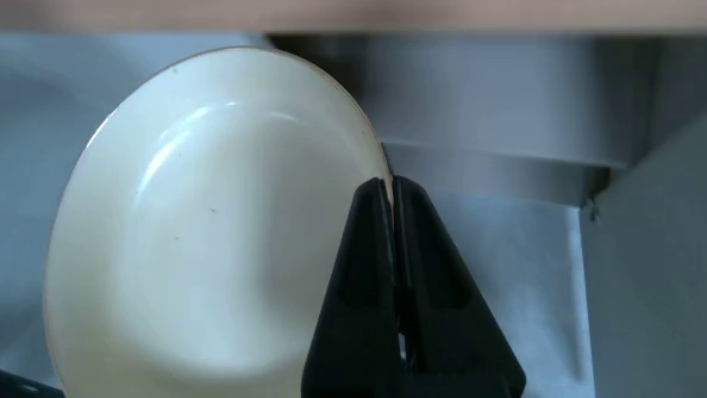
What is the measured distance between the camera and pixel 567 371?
78.9 cm

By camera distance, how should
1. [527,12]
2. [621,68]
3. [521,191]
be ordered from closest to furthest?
[527,12] < [621,68] < [521,191]

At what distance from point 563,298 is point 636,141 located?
0.465 metres

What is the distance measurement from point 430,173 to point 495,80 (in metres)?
0.297

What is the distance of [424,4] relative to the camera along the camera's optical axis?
0.193 meters

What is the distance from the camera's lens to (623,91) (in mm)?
462

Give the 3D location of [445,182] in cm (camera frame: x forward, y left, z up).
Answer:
(78.5, -18.6, 3.2)

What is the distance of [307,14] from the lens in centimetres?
21.6

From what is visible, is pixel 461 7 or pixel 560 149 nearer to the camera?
pixel 461 7

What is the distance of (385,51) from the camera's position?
1.930 feet

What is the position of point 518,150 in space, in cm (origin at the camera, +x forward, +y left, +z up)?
(49.1, -21.0, 6.1)

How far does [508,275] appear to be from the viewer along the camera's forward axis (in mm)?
857

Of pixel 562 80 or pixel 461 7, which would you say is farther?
pixel 562 80

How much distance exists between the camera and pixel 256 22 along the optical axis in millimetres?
231

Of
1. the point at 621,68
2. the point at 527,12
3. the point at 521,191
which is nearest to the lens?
the point at 527,12

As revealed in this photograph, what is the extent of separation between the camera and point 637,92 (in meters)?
0.457

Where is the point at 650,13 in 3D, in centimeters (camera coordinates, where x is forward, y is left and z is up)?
(16.0, -12.5, 7.8)

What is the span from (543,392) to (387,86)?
2.295 feet

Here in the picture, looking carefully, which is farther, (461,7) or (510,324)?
(510,324)

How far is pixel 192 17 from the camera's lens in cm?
24.8

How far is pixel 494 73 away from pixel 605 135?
159mm

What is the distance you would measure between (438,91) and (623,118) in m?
0.228

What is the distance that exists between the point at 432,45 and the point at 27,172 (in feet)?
2.077
